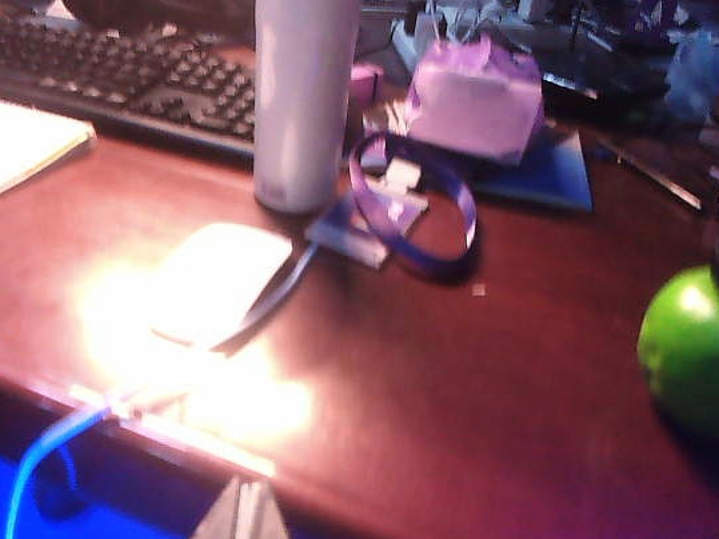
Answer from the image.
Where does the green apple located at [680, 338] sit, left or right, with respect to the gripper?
Pretty sure it's right.
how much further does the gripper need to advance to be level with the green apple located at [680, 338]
The green apple located at [680, 338] is 15.6 centimeters ahead.
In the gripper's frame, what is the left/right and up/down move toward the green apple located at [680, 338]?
To center the green apple located at [680, 338] on the tool axis, the gripper moves 17.5 centimeters to the right and 8.9 centimeters down.
